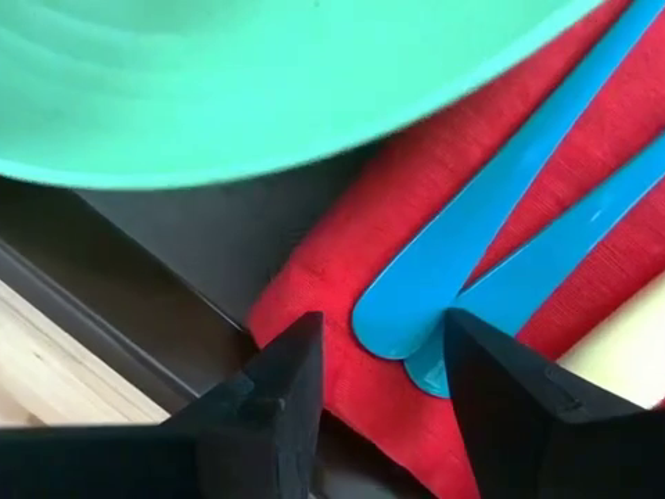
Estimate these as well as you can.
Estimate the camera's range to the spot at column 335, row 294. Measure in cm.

11

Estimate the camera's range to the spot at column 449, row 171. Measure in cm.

10

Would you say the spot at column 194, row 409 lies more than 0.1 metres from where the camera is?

no

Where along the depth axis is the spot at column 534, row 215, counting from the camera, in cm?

10

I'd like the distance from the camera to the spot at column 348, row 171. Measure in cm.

11

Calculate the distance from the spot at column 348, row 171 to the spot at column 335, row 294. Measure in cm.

3

